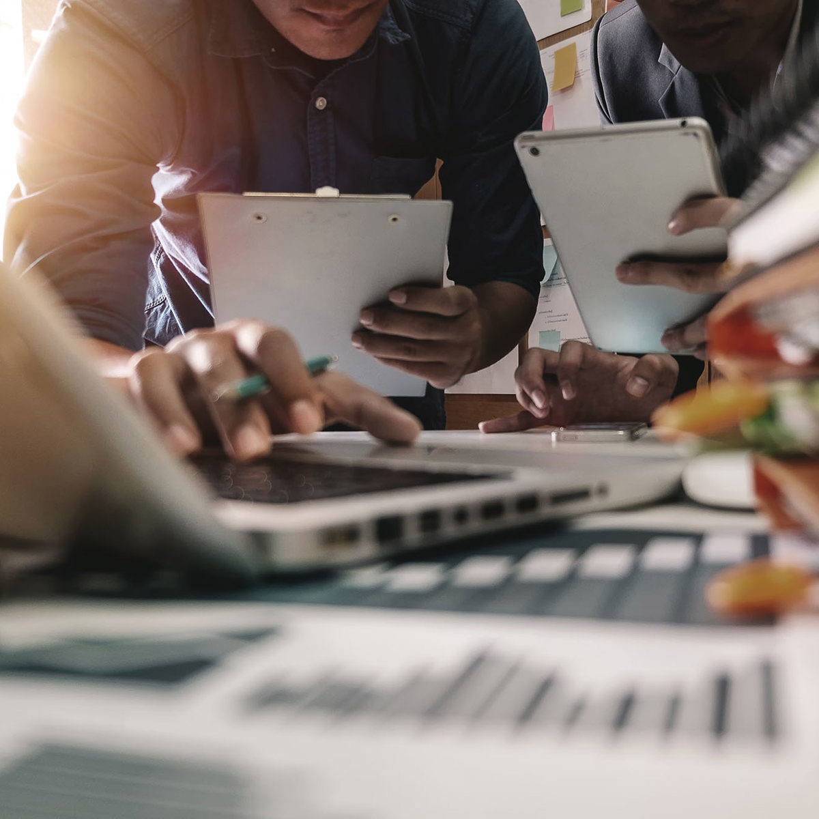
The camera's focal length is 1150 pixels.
Which has more distance from the camera: the spot at (194, 181) or the clipboard at (321, 265)?
[A] the spot at (194, 181)
[B] the clipboard at (321, 265)
Answer:
[A]
is the green pen at (263, 384) nearer to camera compared to the spot at (514, 191)
[A] Yes
[B] No
Answer:
[A]
distance from camera to the spot at (664, 90)?
[A] 1.58 metres
[B] 0.74 metres
[C] 3.39 metres
Answer:
[A]
Estimate depth: the spot at (472, 246).
[A] 3.29 metres
[B] 1.57 metres
Answer:
[B]
